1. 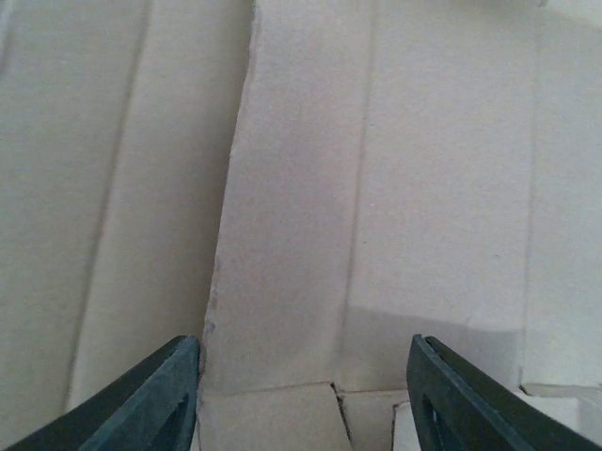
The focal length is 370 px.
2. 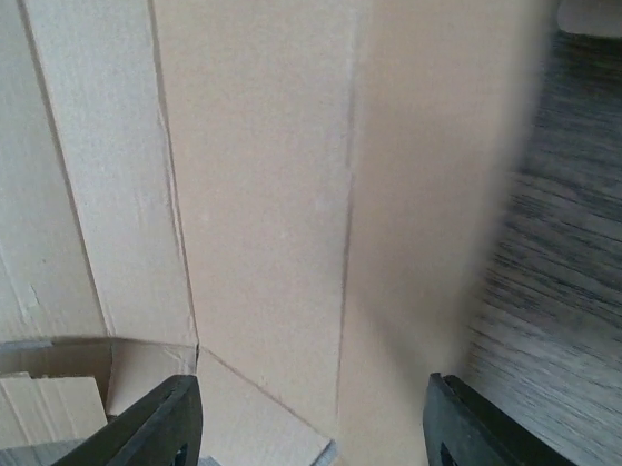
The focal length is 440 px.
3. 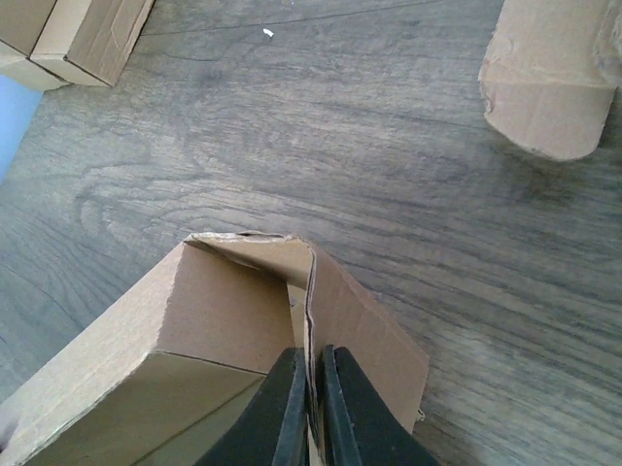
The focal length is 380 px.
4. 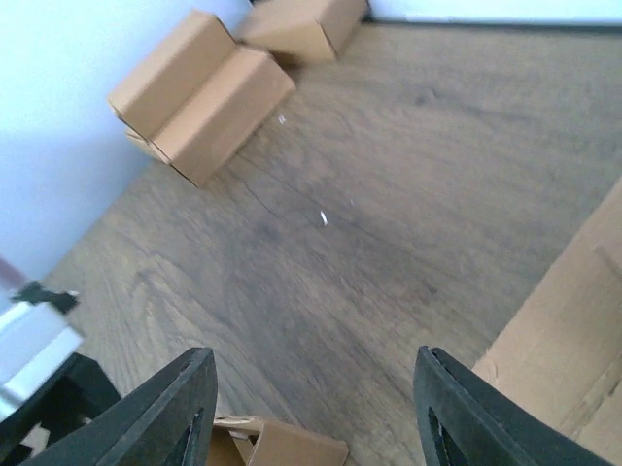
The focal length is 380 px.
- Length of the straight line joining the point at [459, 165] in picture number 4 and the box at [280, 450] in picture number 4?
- 23.4cm
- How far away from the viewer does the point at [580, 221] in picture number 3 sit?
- 16.0cm
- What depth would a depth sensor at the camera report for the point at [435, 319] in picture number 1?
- 12.6cm
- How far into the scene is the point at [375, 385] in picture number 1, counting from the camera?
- 11.4cm
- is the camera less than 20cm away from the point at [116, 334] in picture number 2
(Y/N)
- N
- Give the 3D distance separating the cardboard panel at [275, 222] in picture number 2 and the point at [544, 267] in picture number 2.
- 11.2cm
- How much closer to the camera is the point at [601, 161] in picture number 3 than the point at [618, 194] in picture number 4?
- 5.8cm
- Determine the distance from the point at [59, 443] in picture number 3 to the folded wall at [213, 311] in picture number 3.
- 5.6cm
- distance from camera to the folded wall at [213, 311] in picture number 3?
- 10.9cm
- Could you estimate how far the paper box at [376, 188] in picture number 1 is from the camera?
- 12.7cm
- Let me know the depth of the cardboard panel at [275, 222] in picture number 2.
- 20.3cm
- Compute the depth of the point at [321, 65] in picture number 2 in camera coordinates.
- 19.2cm
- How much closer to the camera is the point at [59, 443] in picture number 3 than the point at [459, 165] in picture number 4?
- 19.0cm
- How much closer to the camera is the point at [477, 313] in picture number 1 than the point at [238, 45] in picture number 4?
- 39.6cm
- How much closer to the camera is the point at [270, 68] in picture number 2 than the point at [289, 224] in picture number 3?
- 3.5cm
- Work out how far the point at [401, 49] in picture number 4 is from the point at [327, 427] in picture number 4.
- 37.8cm
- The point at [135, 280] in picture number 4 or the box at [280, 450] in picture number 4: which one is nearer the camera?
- The box at [280, 450] in picture number 4
